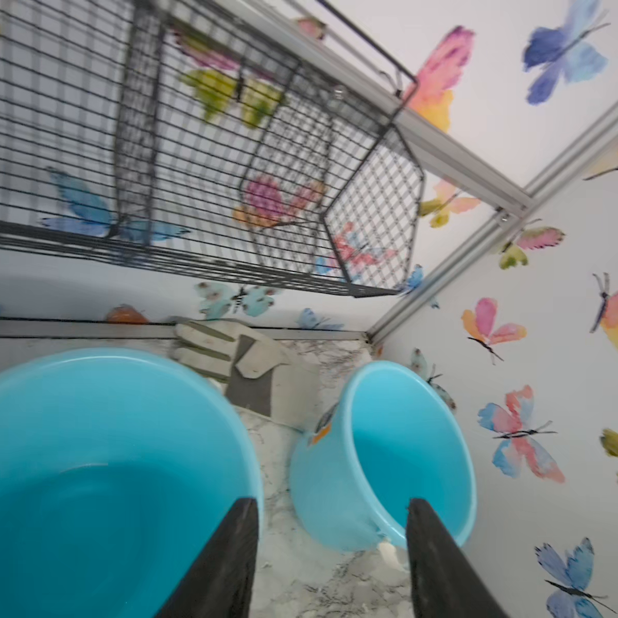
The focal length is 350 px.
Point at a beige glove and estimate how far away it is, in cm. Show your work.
Pixel: (272, 384)
Edge pixels: (175, 333), (315, 403)
Apparent span = √((315 − 175)² + (403 − 333)²) = 157 px
Actual span ≈ 25.2 cm
Depth = focal length × actual span ÷ apparent span = 350 × 25.2 ÷ 157 = 56.2 cm
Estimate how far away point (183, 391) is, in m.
0.296
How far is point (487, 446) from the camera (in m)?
0.633
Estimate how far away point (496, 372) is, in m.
0.627
